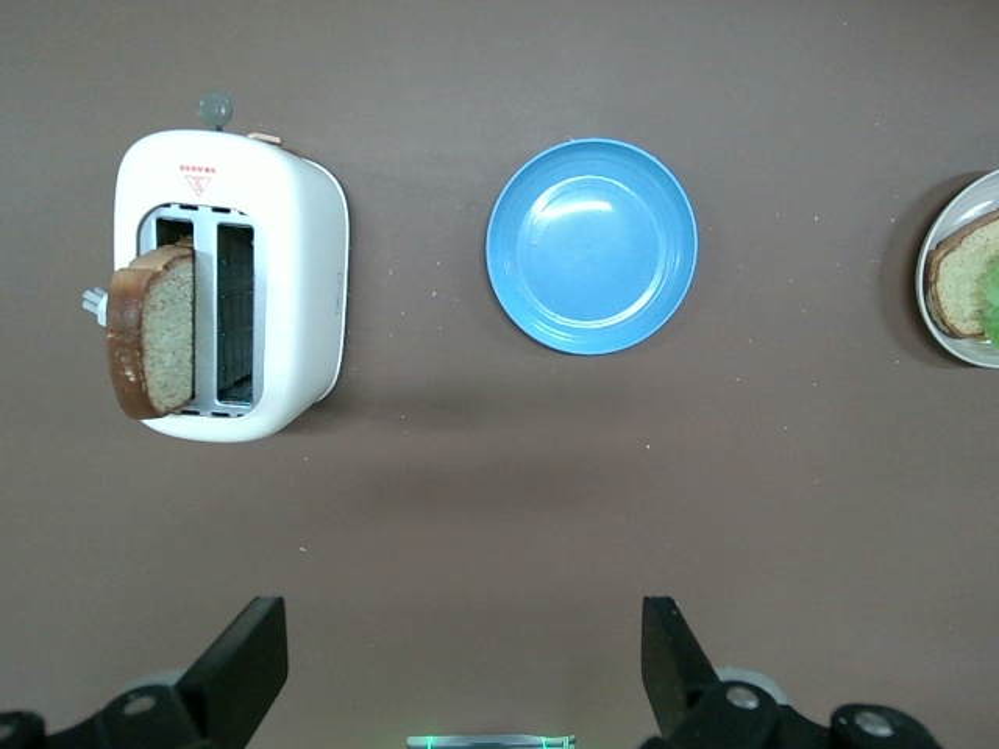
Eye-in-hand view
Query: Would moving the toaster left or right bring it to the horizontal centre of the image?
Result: right
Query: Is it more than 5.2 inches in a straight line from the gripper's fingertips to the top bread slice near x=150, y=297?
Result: yes
